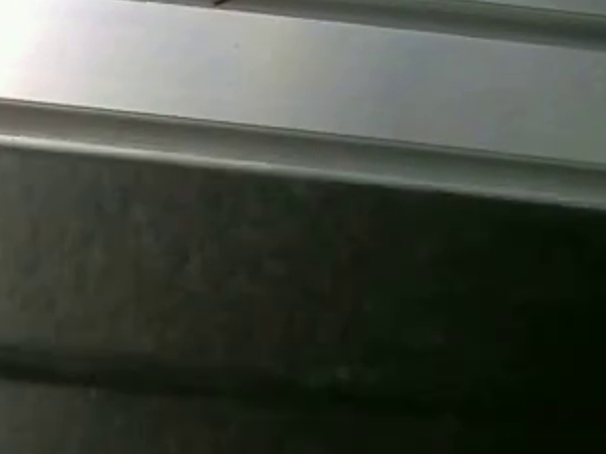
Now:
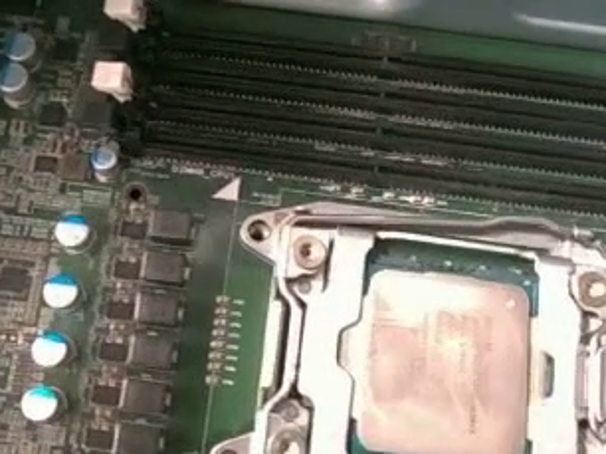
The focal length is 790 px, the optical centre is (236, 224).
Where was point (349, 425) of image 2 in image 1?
out of view
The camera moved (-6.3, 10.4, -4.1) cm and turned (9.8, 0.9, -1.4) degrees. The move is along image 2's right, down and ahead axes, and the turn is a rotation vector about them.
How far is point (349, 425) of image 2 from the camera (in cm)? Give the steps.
Match in image 1: out of view, so can't triangulate
Depth ≈ 18.0 cm
